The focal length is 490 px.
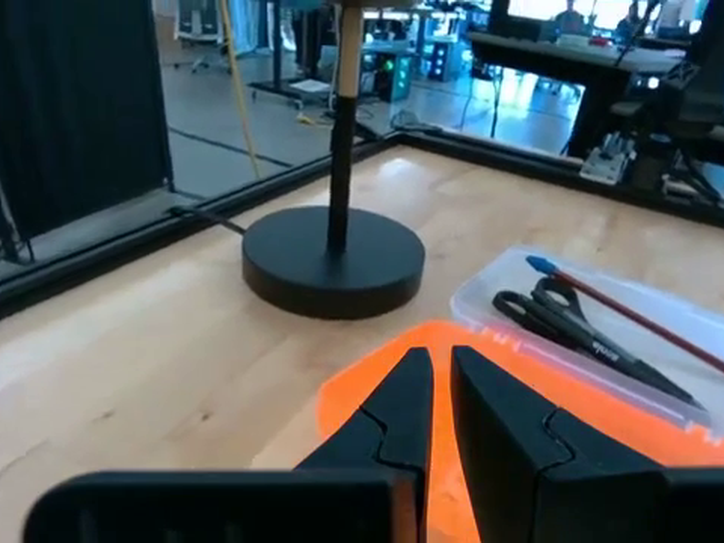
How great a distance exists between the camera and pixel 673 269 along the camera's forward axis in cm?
48.6

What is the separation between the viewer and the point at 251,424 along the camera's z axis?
27.1 cm

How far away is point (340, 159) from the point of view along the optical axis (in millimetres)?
369

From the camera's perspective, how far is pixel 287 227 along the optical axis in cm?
42.8

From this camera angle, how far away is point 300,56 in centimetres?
521.2

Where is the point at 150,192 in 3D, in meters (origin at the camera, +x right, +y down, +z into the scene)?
(-1.129, -0.424, 2.683)

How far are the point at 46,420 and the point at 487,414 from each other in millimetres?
269

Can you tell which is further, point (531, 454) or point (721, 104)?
point (721, 104)

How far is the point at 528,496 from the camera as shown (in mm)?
61

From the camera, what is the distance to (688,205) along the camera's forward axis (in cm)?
61.5

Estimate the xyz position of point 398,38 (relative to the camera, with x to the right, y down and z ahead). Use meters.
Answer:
(0.399, -2.466, 5.156)

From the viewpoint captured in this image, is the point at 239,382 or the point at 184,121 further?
the point at 184,121

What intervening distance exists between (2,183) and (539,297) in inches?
87.26

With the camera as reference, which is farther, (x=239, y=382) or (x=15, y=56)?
(x=15, y=56)

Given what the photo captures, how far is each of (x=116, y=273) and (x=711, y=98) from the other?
0.667m

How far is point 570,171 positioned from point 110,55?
2.264 meters

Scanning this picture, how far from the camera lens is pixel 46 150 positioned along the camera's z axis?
207.9 centimetres

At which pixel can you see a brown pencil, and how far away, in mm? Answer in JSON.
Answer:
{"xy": [653, 326], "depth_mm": 349}
